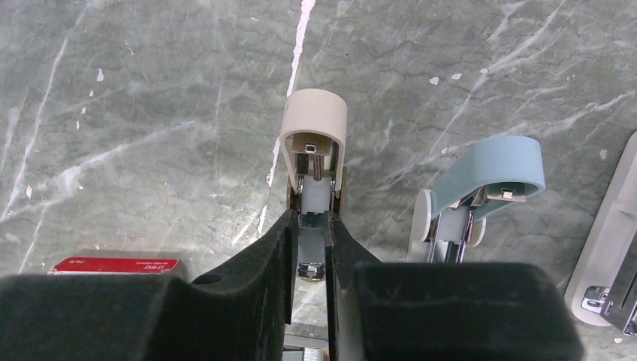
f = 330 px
Right now, the stapler at pixel <494, 177> is 78 mm from the gripper tips.
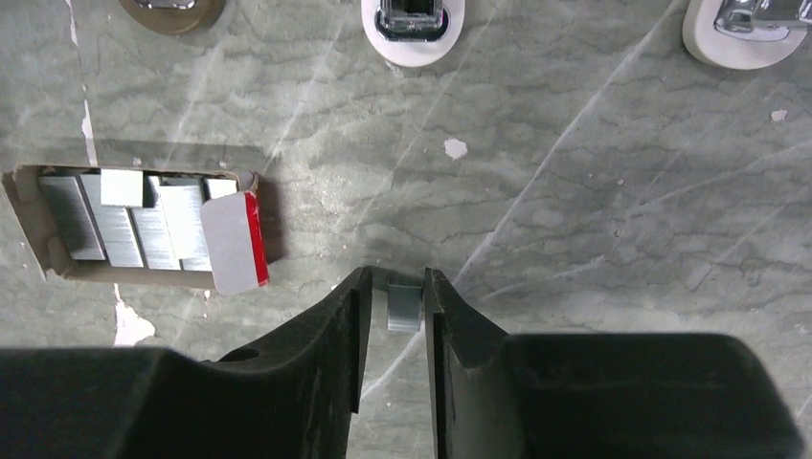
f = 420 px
Right now, the metal channel at pixel <60, 188> is 113 mm from the gripper tips.
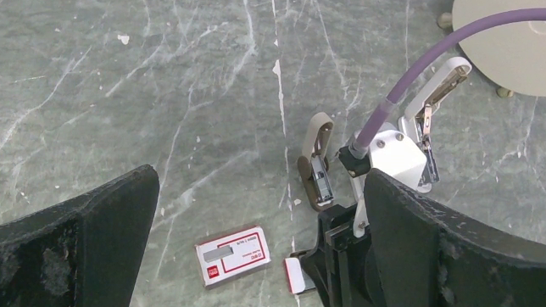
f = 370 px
Right now, the little red-and-white box at pixel <231, 254> is 229 mm from the gripper tips.
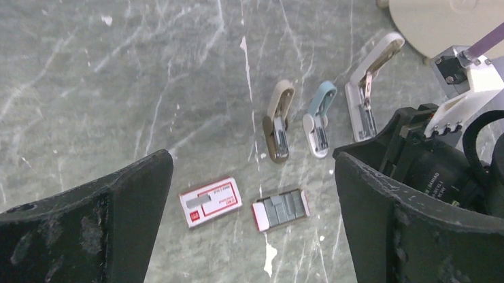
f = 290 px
Right now, the little red-and-white box at pixel <213, 199> is 216 mm from the gripper tips.
